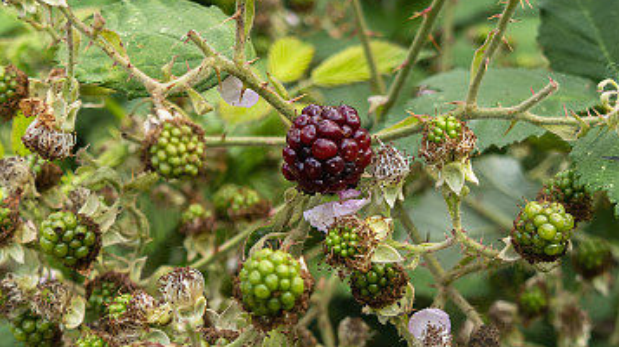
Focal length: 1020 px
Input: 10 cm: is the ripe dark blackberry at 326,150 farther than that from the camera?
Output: yes
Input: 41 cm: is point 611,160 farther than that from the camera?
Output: no
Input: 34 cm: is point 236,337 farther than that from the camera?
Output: no
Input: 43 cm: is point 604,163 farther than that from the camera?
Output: no
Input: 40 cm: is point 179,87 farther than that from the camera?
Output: no
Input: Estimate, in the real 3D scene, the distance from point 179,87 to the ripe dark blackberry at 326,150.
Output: 3.9 cm
